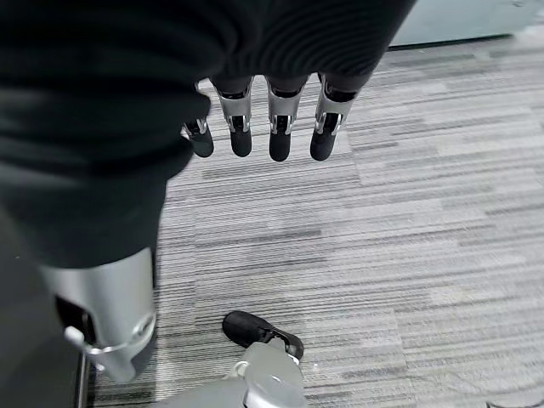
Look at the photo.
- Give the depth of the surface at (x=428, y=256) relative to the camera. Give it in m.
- Estimated at 0.616 m.
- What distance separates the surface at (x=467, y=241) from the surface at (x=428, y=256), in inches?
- Around 3.8 in.
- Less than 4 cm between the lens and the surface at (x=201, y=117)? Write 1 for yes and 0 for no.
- 0
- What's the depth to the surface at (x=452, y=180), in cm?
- Roughly 67.7 cm.
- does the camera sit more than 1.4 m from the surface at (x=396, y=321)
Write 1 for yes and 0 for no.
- 0
